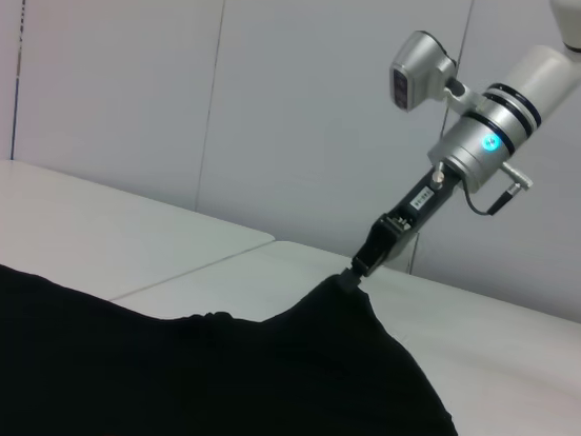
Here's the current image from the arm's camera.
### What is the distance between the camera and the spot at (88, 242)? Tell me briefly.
Looks like 79 centimeters.

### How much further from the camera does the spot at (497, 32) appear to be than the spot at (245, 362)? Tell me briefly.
Roughly 33 centimeters.

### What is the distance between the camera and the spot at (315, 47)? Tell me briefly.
About 94 centimeters.

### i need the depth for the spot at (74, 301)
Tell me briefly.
The depth is 59 centimeters.

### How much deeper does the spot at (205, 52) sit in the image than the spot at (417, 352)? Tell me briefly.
By about 36 centimeters.

